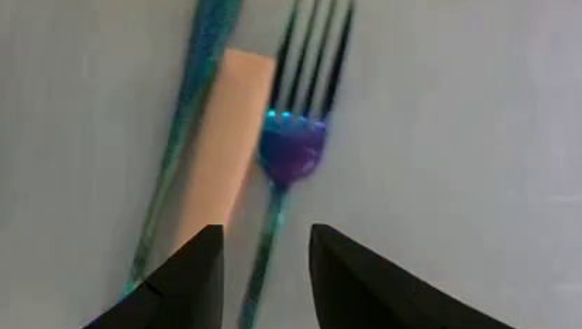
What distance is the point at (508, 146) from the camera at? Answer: 17.3 centimetres
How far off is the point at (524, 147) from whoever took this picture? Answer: 17.4 centimetres
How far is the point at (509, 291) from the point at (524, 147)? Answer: 5.0 centimetres
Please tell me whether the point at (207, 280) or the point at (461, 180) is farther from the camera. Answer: The point at (461, 180)
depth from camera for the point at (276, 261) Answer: 15.8 centimetres
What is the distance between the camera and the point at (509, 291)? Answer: 16.3 centimetres
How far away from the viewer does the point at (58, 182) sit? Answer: 15.7 centimetres
